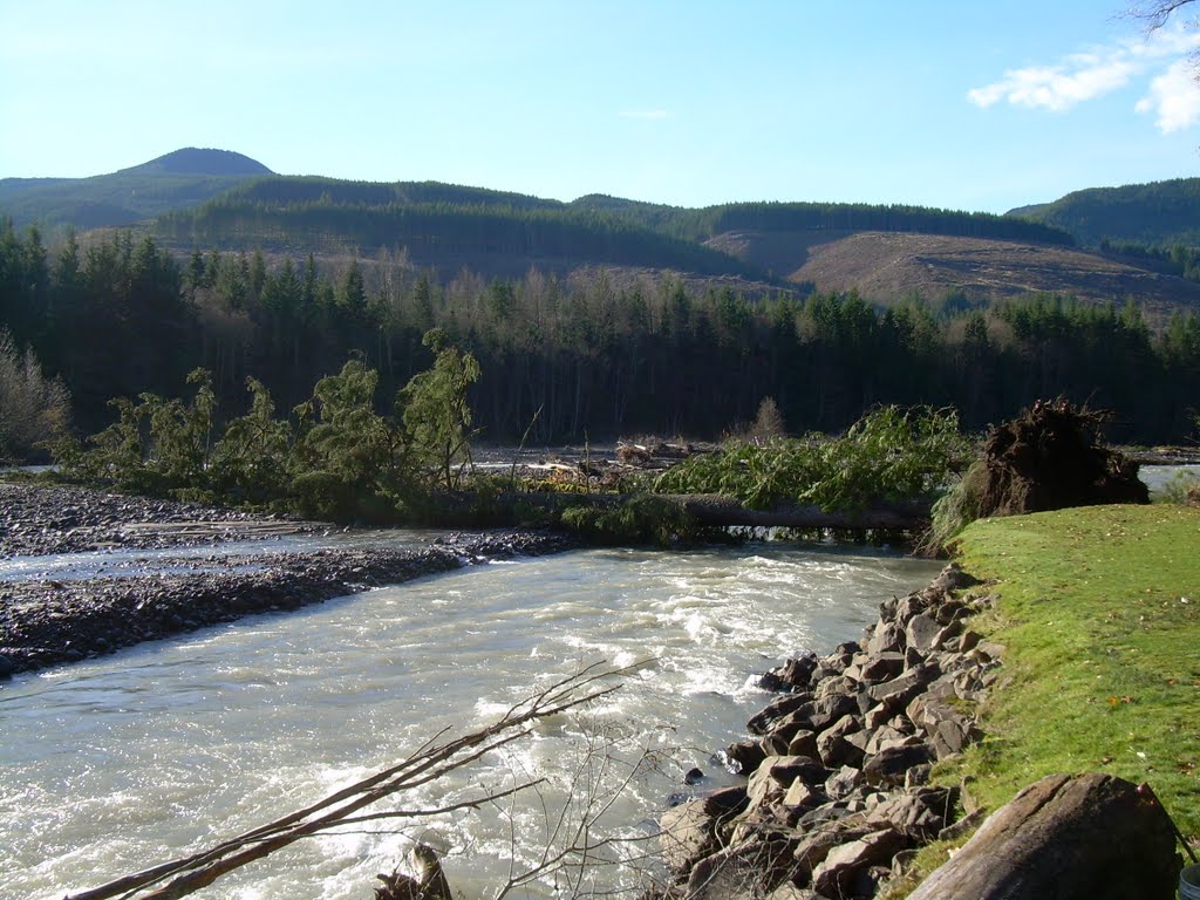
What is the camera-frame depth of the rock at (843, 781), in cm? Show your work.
Edges: (826, 795), (859, 770)
Physical span across the view ≈ 28.5 cm
Span in pixels = √((859 - 826)² + (795 - 770)²) = 41 px
Focal length ≈ 990 px
Distance = focal length · physical span / span in pixels = 990 · 28.5 / 41 = 688.2 cm
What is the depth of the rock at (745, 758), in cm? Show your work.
Edges: (725, 754), (766, 754)
Physical span across the view ≈ 35.1 cm
Span in pixels = 766 - 725 = 41 px
Distance = focal length · physical span / span in pixels = 990 · 35.1 / 41 = 847.5 cm
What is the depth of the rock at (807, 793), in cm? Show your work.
Edges: (783, 799), (826, 799)
Physical span across the view ≈ 29.3 cm
Span in pixels = 826 - 783 = 43 px
Distance = focal length · physical span / span in pixels = 990 · 29.3 / 43 = 674.6 cm
